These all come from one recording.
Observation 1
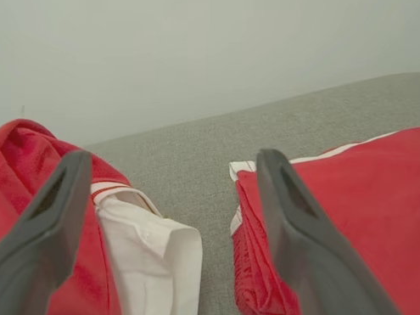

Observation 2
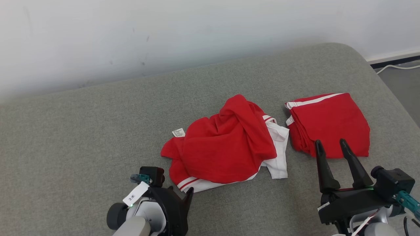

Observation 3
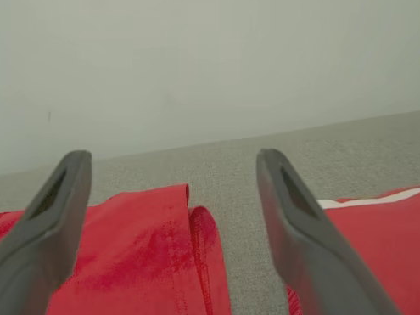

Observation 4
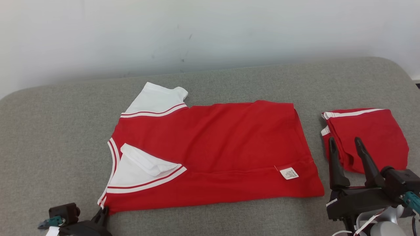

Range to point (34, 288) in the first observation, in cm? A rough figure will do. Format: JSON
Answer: {"answer_cm": 7}
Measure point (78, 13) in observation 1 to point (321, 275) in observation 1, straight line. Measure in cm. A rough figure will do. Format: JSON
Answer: {"answer_cm": 55}
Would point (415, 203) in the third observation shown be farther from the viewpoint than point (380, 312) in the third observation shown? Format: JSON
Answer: {"answer": true}
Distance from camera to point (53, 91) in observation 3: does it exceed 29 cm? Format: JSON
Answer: {"answer": true}
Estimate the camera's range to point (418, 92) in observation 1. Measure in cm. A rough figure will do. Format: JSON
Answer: {"answer_cm": 45}
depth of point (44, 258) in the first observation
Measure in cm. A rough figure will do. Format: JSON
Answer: {"answer_cm": 8}
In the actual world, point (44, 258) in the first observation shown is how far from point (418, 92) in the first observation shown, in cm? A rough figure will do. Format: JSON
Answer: {"answer_cm": 46}
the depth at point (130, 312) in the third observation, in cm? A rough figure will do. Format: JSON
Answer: {"answer_cm": 26}
